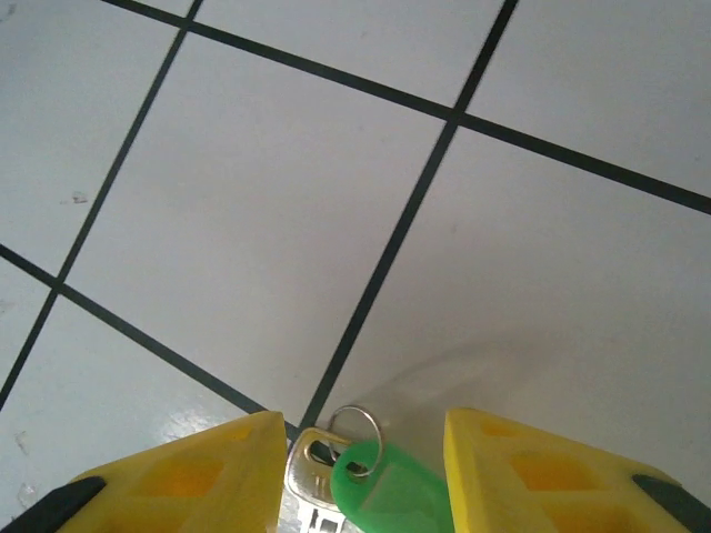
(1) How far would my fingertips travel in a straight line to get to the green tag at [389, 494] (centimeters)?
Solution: 3.1cm
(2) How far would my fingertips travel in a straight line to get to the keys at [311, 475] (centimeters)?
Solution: 3.7cm
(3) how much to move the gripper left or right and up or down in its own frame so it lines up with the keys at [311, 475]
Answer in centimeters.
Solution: left by 1.4cm and down by 3.2cm
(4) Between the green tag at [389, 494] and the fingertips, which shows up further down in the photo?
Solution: the green tag at [389, 494]
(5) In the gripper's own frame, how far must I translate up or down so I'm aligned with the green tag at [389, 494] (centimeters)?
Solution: down by 2.9cm
